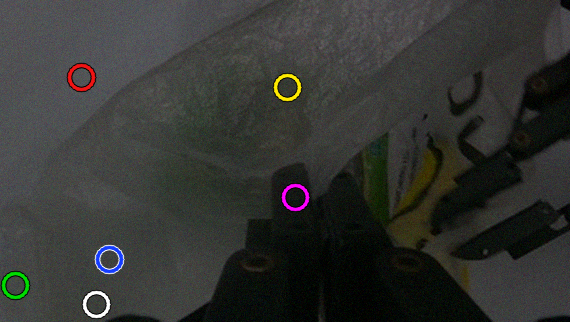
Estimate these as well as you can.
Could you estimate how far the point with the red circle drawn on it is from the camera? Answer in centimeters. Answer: 26.4 cm
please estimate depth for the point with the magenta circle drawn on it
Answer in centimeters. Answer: 9.3 cm
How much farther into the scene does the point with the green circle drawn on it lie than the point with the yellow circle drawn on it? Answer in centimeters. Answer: 3.4 cm
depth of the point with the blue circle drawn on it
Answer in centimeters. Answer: 20.1 cm
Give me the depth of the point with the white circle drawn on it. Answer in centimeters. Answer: 19.8 cm
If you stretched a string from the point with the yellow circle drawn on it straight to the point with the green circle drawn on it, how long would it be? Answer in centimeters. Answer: 17.4 cm
